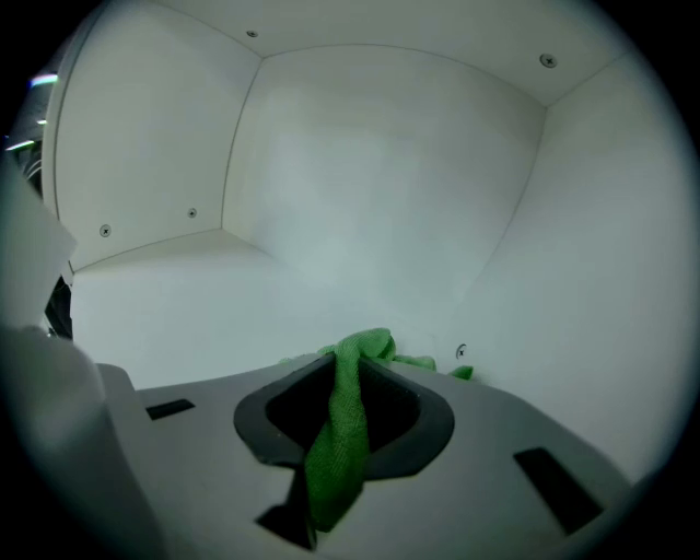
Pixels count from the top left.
Report the depth value at the point at <429, 382>. Measure in centimeters. Roughly is fine.
7 centimeters
Give the depth of the point at <394, 138> relative to the camera. Measure in centimeters. Roughly is fine.
13 centimeters
Depth check: is the point at <216, 155> in front of the point at <207, 306> from the camera's point of view? (yes/no)
no
Let me know how far beyond the point at <228, 307> the point at <336, 296> sits along the viewing direction. Measure in centimeters. Roughly is fine.
7 centimeters
How far is the point at <304, 273> from me, looking through this camera, in centimeters? Roughly is fine.
22 centimeters
What is the distance between the point at <304, 273> and the point at <336, 296>, measured point to point, in centimeters? Roughly is fine.
5 centimeters
